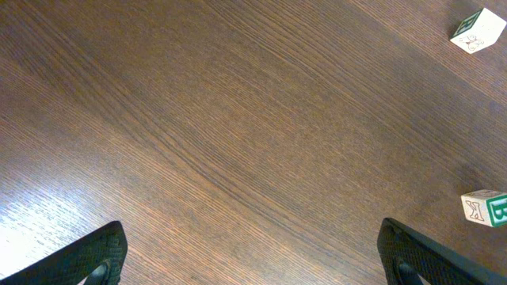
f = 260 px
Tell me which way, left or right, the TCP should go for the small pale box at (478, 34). In the photo, the small pale box at (478, 34) is found to the right of the gripper.
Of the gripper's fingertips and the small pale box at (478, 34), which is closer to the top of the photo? The small pale box at (478, 34) is nearer the top of the photo than the gripper's fingertips.
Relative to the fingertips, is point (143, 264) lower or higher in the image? In the image, point (143, 264) appears lower than the fingertips.
